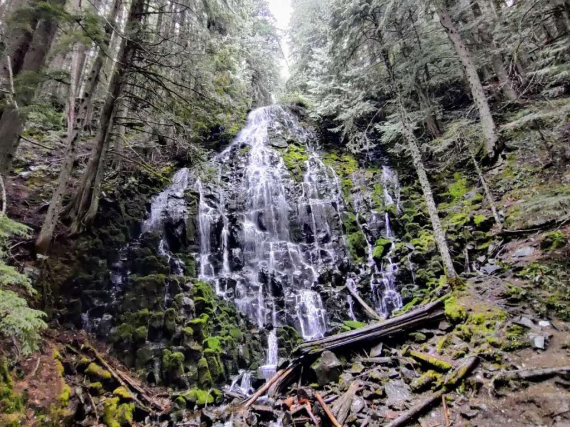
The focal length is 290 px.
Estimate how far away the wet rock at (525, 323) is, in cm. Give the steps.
Opposite edges: (514, 320), (534, 327)
Real span ≈ 36.8 cm
Apparent span = √((534 − 514)² + (327 − 320)²) = 21 px
Distance = focal length × real span ÷ apparent span = 290 × 36.8 ÷ 21 = 508.2 cm
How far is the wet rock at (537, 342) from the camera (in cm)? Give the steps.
Opposite edges: (529, 341), (546, 341)
Real span ≈ 26.9 cm
Apparent span = 546 − 529 = 17 px
Distance = focal length × real span ÷ apparent span = 290 × 26.9 ÷ 17 = 458.9 cm
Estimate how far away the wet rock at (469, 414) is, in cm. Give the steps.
Opposite edges: (460, 416), (479, 410)
Real span ≈ 27.1 cm
Apparent span = √((479 − 460)² + (416 − 410)²) = 20 px
Distance = focal length × real span ÷ apparent span = 290 × 27.1 ÷ 20 = 392.9 cm
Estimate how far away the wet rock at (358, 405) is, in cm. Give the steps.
Opposite edges: (357, 395), (357, 413)
Real span ≈ 31.7 cm
Apparent span = 413 − 395 = 18 px
Distance = focal length × real span ÷ apparent span = 290 × 31.7 ÷ 18 = 510.7 cm
